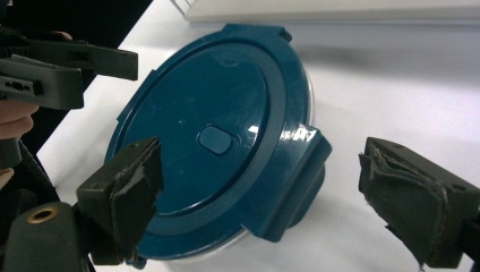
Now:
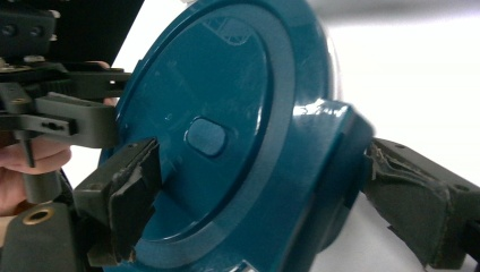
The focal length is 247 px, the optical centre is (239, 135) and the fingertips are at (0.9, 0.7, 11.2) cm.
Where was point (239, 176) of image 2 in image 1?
[237, 171]
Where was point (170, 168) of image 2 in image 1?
[179, 162]
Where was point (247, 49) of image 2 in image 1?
[250, 81]
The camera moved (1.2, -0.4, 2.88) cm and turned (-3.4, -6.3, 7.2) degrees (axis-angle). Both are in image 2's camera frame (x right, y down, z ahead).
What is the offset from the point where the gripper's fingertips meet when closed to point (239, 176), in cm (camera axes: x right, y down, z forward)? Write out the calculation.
In image 1: (237, 171)
Lens distortion: small
With the camera's turn undone = (237, 171) rotated by (3.4, 6.3, -7.2) degrees = (268, 155)
Shift in x = 268 − 239 = 29 px
Pixels from centre = 268 − 239 = 29 px
Depth = (focal length × move right − pixels from centre × move ahead) / shift = (247 × 1.2 − 29 × 2.88) / 29 = (296.4 − 83.52) / 29 = 212.88 / 29 = 7.3 cm
Right of the camera = (x − centre x) × depth / focal length = (239 − 239) × 7.3 / 247 = 0.0 cm
Down from the camera = (y − centre y) × depth / focal length = (176 − 135) × 7.3 / 247 = 1.2 cm
Offset = (right, down, depth) − fingertips = (0.0, 1.2, 7.3) − (0.9, 0.7, 11.2) = (-0.9, 0.5, -3.9) cm
Would closing now pinch that exact spot? maybe
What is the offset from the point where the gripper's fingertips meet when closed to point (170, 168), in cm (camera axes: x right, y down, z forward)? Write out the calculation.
In image 1: (179, 162)
Lens distortion: small
With the camera's turn undone = (179, 162) rotated by (3.4, 6.3, -7.2) degrees = (210, 152)
Shift in x = 210 − 170 = 40 px
Pixels from centre = 210 − 239 = -29 px
Depth = (focal length × move right − pixels from centre × move ahead) / shift = (247 × 1.2 − (-29) × 2.88) / 40 = (296.4 − (-83.52)) / 40 = 379.92 / 40 = 9.5 cm
Right of the camera = (x − centre x) × depth / focal length = (170 − 239) × 9.5 / 247 = -2.7 cm
Down from the camera = (y − centre y) × depth / focal length = (168 − 135) × 9.5 / 247 = 1.3 cm
Offset = (right, down, depth) − fingertips = (-2.7, 1.3, 9.5) − (0.9, 0.7, 11.2) = (-3.6, 0.6, -1.7) cm
Would closing now pinch that exact spot? maybe
